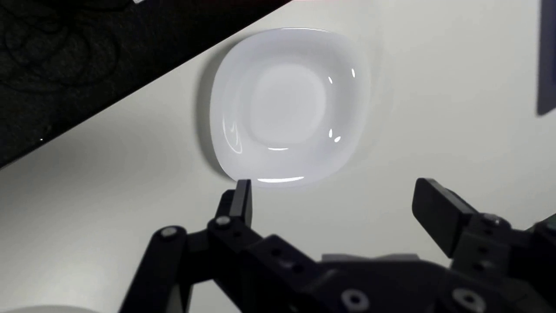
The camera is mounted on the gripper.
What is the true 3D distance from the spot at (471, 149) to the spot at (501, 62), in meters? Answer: 0.155 m
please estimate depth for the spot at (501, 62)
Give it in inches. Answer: 18.5 in
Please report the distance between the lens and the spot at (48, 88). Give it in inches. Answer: 36.7 in
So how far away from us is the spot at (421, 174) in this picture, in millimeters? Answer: 539 mm
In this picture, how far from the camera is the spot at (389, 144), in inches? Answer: 19.1 in
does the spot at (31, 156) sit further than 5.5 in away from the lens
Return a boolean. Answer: True
